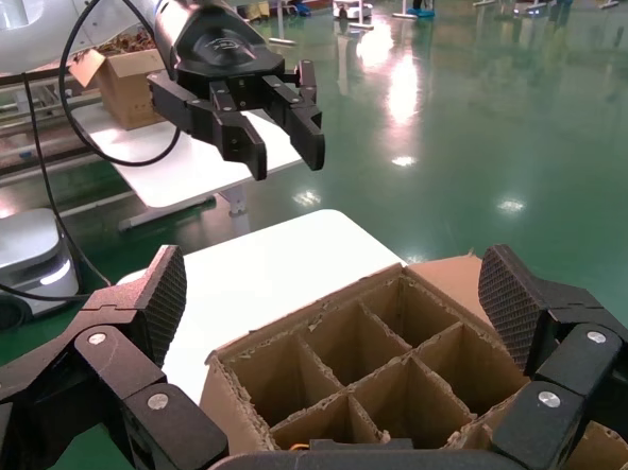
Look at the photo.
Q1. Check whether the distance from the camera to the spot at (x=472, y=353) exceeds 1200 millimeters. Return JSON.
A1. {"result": false}

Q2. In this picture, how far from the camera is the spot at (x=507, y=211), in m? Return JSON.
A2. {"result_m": 2.063}

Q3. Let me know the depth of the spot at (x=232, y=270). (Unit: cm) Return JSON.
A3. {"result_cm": 96.3}

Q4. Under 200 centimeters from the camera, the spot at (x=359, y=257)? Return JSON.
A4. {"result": true}

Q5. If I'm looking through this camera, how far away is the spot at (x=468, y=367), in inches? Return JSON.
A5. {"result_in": 20.3}

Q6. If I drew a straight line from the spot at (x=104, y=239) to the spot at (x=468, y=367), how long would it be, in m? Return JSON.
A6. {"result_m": 1.718}

